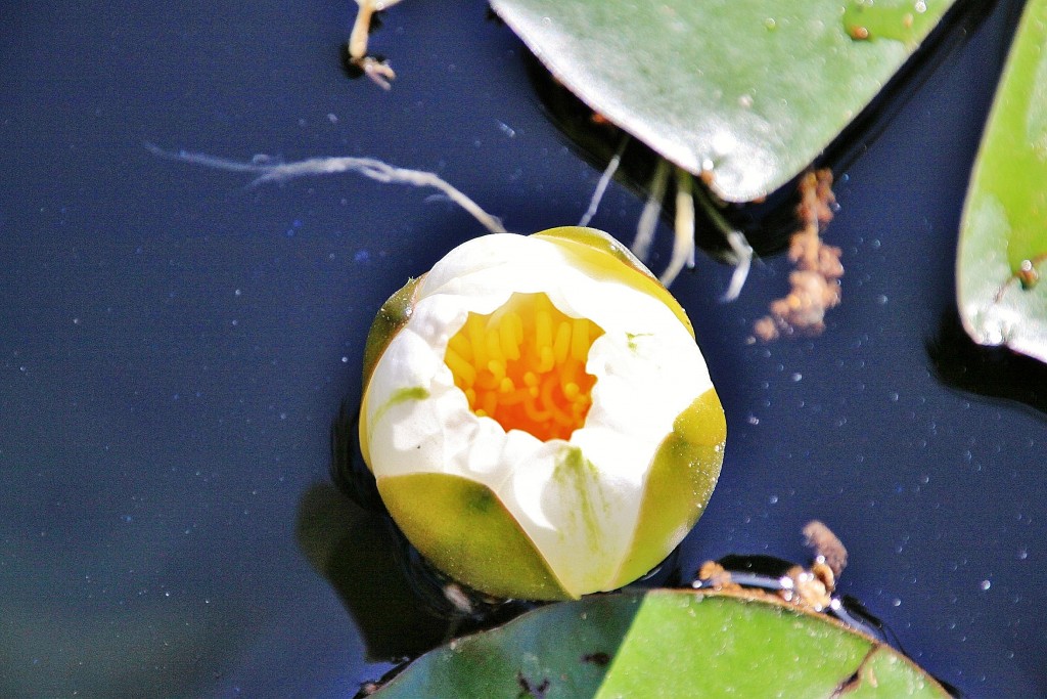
Input: Give an estimate of the overall length of the floating white root seen at (x=337, y=166). Use metres. Leave out the unit.
Output: 0.053
Input: Give your best guess for how wide the brown debris in water seen at (x=808, y=266) is. Use metres. Leave out the unit.
Output: 0.008
Input: The floating white root seen at (x=337, y=166): how wide in metres? Leave out the unit.
Output: 0.002
Input: Can the hand, opened 0.02 m, get around the water lily flower seen at (x=539, y=417)?
Output: No.
Input: Estimate the camera's range to the green sepal seen at (x=678, y=485). Use metres. Leave out the unit.
Output: 0.172
Input: open gripper how much for the yellow stamen cluster seen at (x=526, y=366) in metres? Leave out the unit.
Output: 0.019
Input: Compute the depth of the yellow stamen cluster seen at (x=526, y=366) in camera coordinates. Use metres. Leave out the unit.
Output: 0.184
Input: Estimate the camera's range to the brown debris in water seen at (x=808, y=266). Use metres. Leave out the unit.
Output: 0.203
